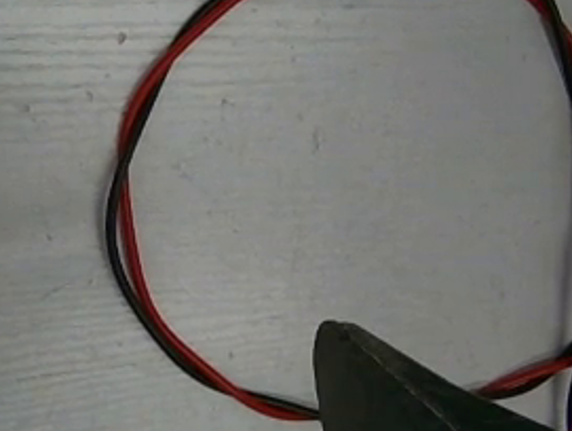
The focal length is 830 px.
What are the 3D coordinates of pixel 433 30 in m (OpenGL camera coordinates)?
(0.045, 0.058, -0.278)

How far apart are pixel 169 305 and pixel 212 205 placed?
3.3 cm

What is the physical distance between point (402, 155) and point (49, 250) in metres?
0.117

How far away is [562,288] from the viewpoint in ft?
1.030

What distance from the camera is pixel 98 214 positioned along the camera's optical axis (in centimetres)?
24.1

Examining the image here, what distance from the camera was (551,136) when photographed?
0.992ft

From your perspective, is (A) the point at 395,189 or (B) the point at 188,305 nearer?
(B) the point at 188,305

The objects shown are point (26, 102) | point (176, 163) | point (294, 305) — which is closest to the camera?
point (26, 102)

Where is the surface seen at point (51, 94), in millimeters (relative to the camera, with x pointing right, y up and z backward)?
(-66, 35, -230)

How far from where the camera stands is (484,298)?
30.1 cm

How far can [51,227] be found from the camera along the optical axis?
0.773ft

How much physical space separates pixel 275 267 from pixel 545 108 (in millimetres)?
107

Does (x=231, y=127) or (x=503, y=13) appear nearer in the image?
(x=231, y=127)

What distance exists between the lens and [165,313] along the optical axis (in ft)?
0.834

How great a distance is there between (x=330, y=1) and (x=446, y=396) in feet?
0.575

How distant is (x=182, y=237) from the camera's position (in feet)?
0.830

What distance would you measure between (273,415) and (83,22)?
13.7 centimetres

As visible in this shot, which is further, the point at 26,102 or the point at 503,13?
the point at 503,13

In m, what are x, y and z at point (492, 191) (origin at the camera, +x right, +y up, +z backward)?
(0.067, 0.008, -0.296)

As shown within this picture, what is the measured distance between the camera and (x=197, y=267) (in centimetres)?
25.6

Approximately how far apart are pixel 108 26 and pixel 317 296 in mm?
108

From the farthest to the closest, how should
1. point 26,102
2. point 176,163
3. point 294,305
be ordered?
point 294,305 > point 176,163 > point 26,102

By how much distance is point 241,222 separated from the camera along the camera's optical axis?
0.260 m
